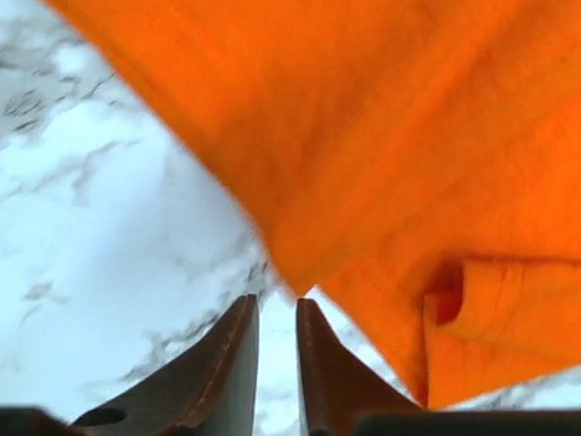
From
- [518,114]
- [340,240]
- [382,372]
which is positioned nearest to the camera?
[518,114]

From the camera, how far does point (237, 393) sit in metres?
0.100

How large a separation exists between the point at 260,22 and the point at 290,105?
26mm

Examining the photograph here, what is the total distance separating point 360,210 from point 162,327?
0.092 m

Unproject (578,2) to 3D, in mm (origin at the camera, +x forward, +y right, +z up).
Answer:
(156, 80, 60)

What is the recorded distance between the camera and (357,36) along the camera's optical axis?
16.5 centimetres

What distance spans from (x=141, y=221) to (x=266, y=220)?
0.046 m

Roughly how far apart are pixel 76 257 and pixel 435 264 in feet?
0.429

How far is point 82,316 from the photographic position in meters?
0.220

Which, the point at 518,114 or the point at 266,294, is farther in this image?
the point at 266,294

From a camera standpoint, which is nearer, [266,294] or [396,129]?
[396,129]

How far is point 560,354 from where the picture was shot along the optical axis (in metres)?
0.196

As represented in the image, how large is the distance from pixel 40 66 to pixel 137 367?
120 millimetres

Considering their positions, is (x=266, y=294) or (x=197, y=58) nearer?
(x=197, y=58)

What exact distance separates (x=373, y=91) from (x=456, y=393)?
4.49 inches

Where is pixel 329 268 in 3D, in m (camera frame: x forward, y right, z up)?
(0.195, 0.014, -0.018)

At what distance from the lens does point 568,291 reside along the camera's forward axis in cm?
18.9

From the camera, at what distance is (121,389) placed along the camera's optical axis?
0.233 m

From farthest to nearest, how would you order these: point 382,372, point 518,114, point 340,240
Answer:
point 382,372 → point 340,240 → point 518,114

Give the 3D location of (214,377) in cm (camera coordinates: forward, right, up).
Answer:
(9.0, -1.2, -2.6)

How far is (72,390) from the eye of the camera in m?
0.236

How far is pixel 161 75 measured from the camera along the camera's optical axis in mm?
174

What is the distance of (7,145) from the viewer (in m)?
0.193
